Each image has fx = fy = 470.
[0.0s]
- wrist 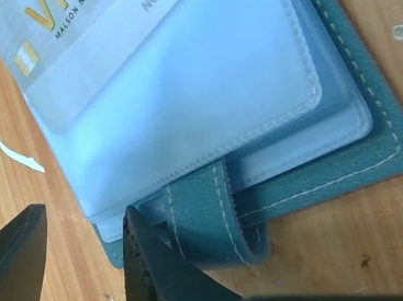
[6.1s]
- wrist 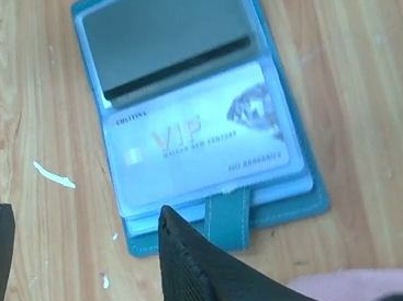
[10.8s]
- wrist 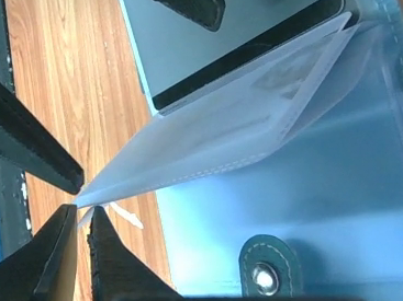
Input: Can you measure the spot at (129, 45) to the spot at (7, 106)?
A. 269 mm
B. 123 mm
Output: B.
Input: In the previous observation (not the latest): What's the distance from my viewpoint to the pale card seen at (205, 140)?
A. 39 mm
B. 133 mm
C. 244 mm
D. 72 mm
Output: C.
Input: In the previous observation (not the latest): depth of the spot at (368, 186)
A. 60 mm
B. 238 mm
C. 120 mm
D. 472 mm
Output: B.
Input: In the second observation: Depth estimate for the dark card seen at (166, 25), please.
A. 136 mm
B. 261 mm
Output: B.
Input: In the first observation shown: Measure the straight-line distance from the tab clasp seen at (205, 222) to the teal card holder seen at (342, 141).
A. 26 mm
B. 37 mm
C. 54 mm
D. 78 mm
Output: B.
